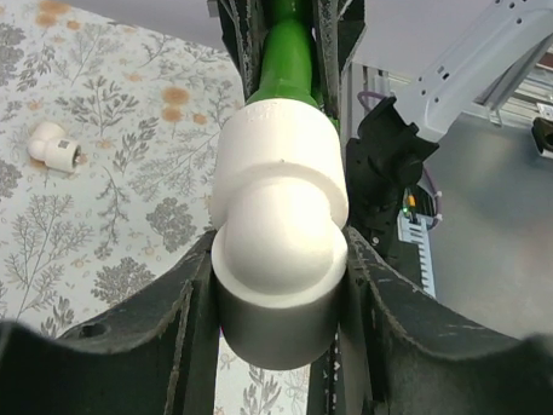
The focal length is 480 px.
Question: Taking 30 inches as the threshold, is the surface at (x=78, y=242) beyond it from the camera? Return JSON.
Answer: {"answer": false}

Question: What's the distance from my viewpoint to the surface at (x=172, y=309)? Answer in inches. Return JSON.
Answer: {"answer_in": 3.4}

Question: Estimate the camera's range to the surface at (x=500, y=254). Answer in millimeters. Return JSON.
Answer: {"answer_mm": 653}

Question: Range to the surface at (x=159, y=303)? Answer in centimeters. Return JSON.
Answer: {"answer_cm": 9.0}

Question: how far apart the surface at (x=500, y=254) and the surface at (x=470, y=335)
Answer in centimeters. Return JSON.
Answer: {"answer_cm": 64.9}

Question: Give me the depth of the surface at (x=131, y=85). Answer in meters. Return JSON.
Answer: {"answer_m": 0.677}

